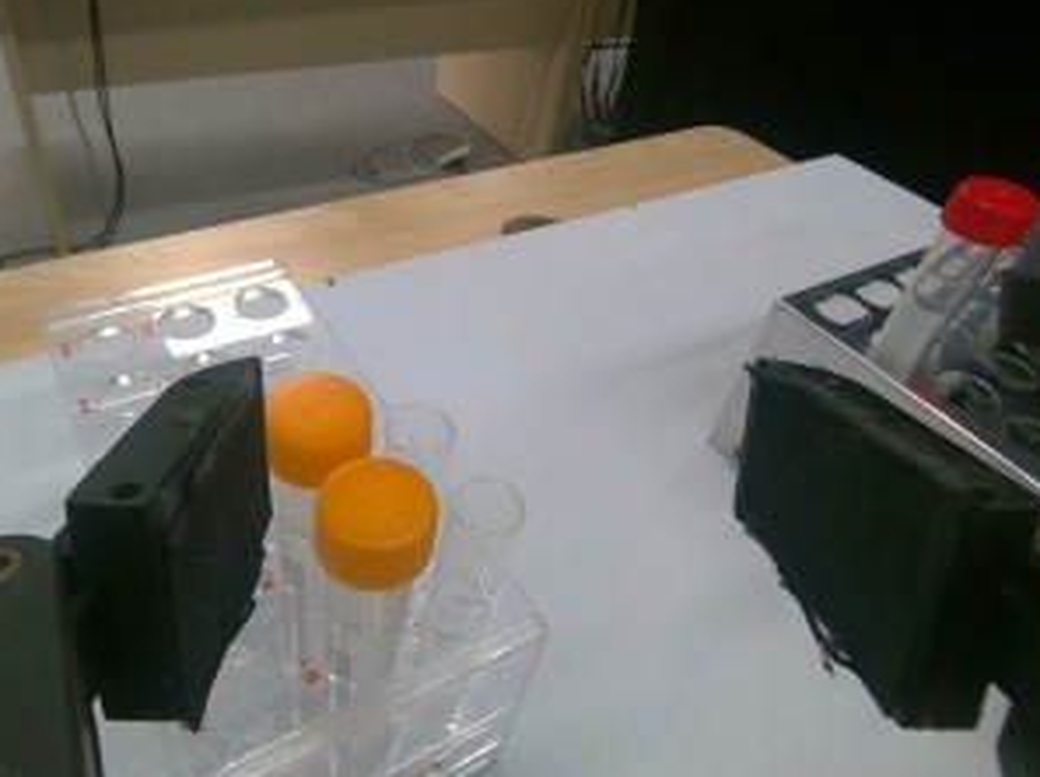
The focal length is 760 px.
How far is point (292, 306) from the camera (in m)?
0.244
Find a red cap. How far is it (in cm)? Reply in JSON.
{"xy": [992, 208], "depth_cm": 20.4}
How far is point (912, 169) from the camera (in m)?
1.027
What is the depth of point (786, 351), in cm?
27.2
